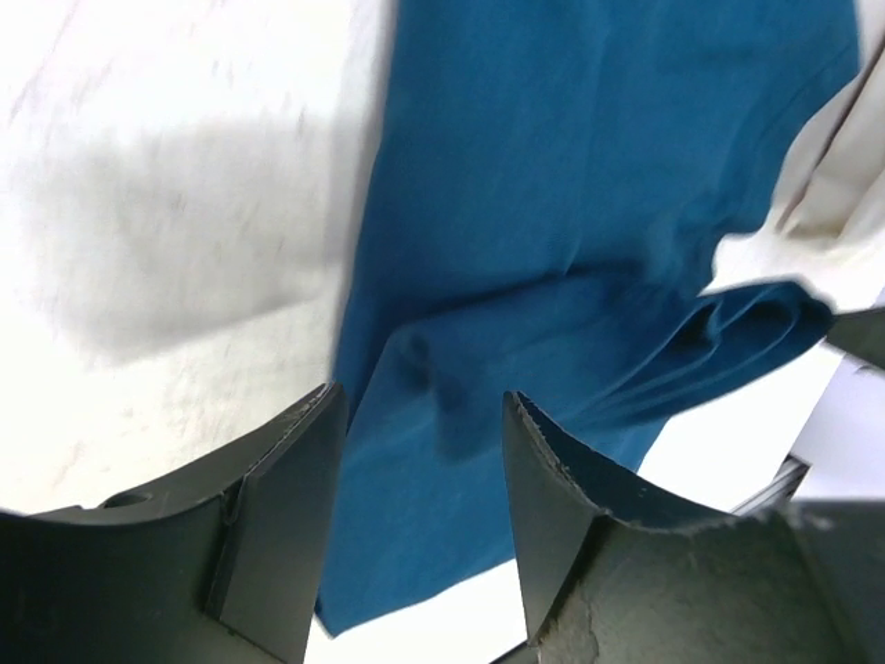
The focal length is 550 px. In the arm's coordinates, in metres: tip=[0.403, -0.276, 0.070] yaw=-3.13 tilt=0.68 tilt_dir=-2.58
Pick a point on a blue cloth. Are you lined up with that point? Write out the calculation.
Blue cloth: at (581, 166)
Going straight down, the gripper lands at: (349, 331)
Error right in the picture ≈ 0.089 m
Error up in the picture ≈ 0.045 m
Picture right, in the arm's axes = (cos(yaw), sin(yaw)) = (cos(-3.13), sin(-3.13)) = (-1.000, -0.012)
Picture up, in the arm's axes = (-sin(yaw), cos(yaw)) = (0.012, -1.000)
Move = error right · picture right + error up · picture up = 0.089 · (-1.000, -0.012) + 0.045 · (0.012, -1.000) = (-0.088, -0.046) m
Goal = tip + move = (0.403, -0.276) + (-0.088, -0.046) = (0.315, -0.322) m
Distance to move = √((-0.088)² + (-0.046)²) = 0.099 m
Lined up (within 0.02 m)? 0.099 ≥ 0.02, so no
